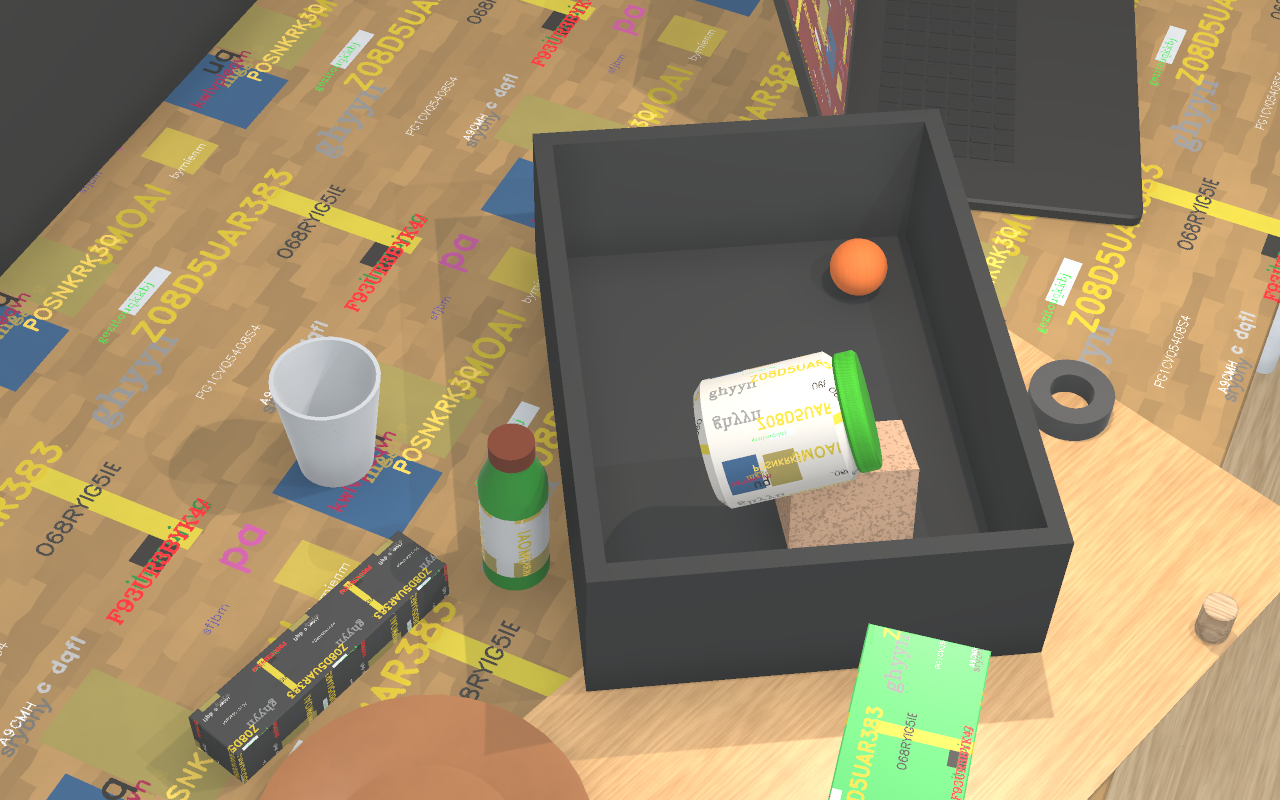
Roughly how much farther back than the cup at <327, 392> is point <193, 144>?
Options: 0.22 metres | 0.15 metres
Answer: 0.22 metres
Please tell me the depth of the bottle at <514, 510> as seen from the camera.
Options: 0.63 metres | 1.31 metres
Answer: 1.31 metres
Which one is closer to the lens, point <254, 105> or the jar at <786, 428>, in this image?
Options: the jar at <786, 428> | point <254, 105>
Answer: the jar at <786, 428>
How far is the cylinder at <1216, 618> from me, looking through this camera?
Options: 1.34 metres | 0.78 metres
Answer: 1.34 metres
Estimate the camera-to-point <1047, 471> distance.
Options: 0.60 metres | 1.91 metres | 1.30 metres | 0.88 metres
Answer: 1.30 metres
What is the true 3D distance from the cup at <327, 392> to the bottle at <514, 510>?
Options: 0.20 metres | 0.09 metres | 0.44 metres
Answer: 0.20 metres
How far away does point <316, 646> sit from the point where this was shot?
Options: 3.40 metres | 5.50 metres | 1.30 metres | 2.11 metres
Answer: 1.30 metres
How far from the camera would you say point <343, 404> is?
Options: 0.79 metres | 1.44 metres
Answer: 1.44 metres
